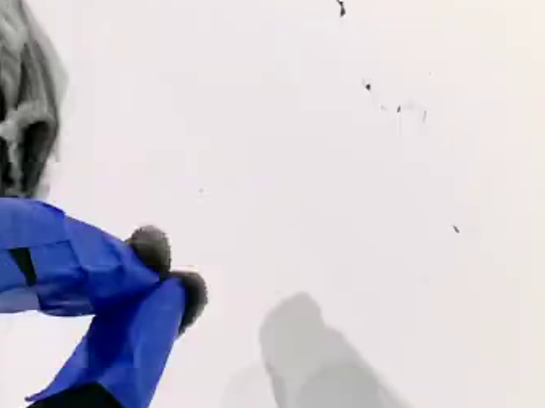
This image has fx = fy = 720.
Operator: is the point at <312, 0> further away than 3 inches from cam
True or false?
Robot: true
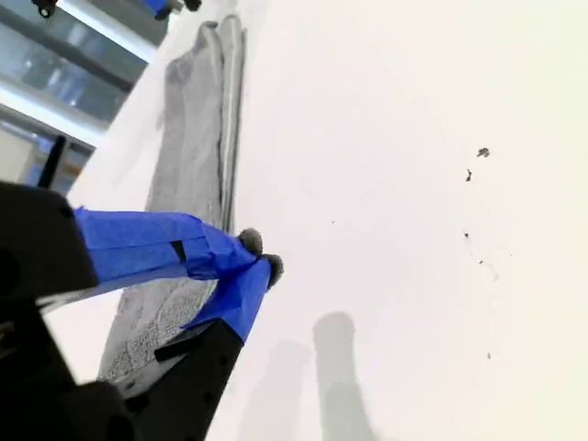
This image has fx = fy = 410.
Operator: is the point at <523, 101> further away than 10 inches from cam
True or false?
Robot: false
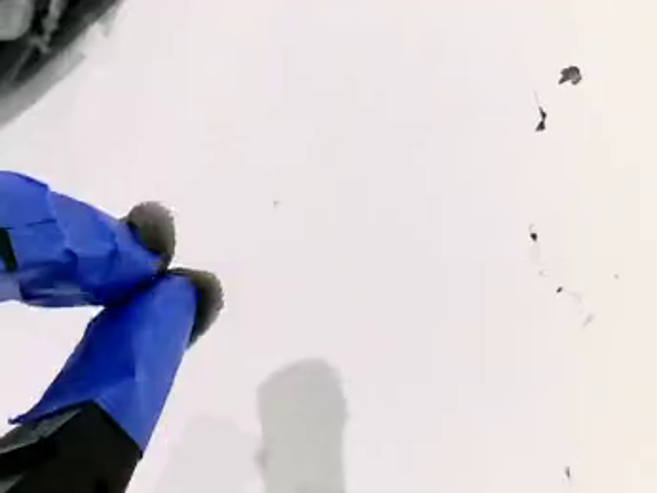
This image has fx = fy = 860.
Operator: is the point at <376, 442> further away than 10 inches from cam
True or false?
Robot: false
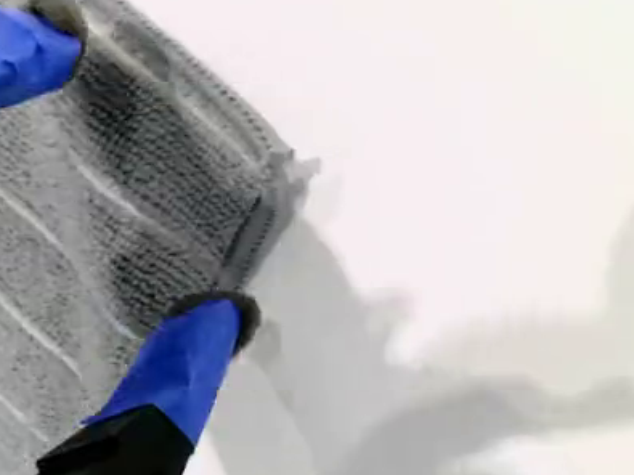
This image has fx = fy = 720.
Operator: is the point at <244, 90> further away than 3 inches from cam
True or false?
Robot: true
